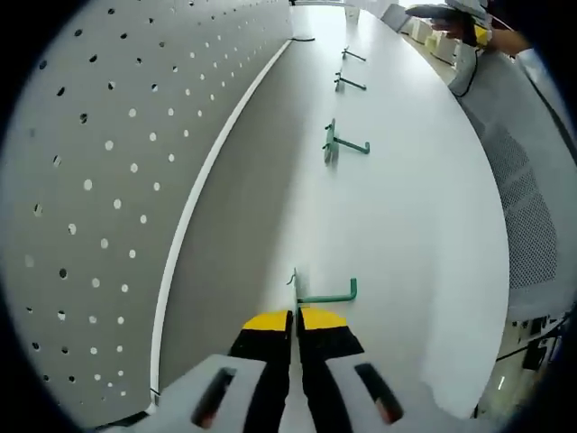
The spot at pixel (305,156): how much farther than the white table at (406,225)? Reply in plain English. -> Approximately 0.032 m.
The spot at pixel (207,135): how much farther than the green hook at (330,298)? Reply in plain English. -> Approximately 0.037 m.
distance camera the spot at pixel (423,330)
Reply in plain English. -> I'd estimate 0.104 m.
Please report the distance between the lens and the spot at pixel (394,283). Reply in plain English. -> Its depth is about 0.122 m.
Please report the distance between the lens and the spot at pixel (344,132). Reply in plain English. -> Roughly 0.175 m from the viewpoint.
